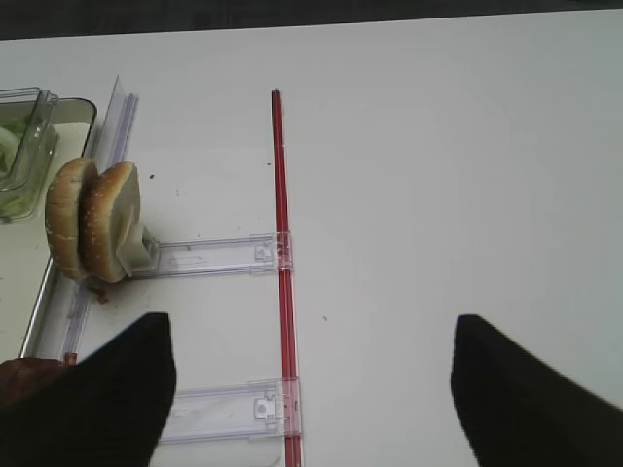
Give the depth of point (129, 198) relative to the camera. The depth at point (129, 198) is 0.368 m.
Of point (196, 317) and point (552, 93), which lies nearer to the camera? The nearer to the camera, of point (196, 317) and point (552, 93), is point (196, 317).
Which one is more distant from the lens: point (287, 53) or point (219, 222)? For point (287, 53) versus point (219, 222), the deeper object is point (287, 53).
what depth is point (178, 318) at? Point (178, 318) is at a depth of 0.376 m.
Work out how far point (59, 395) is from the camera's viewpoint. Point (59, 395) has a depth from the camera of 0.080 m.
